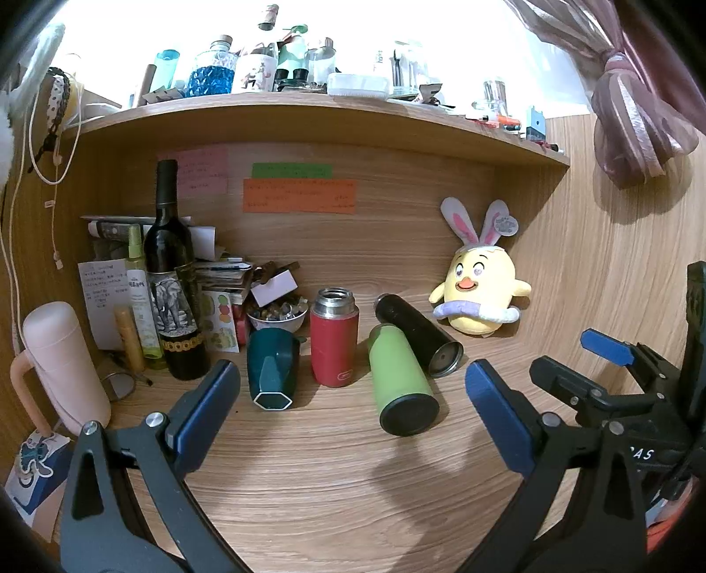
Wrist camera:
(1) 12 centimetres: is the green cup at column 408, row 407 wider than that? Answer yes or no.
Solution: no
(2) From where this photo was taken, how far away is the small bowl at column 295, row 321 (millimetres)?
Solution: 436
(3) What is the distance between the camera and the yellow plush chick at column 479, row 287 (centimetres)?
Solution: 45.6
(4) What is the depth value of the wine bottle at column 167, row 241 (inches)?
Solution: 10.7
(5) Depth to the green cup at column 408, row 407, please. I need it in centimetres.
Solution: 25.6
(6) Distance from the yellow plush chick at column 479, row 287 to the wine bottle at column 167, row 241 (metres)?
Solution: 0.495
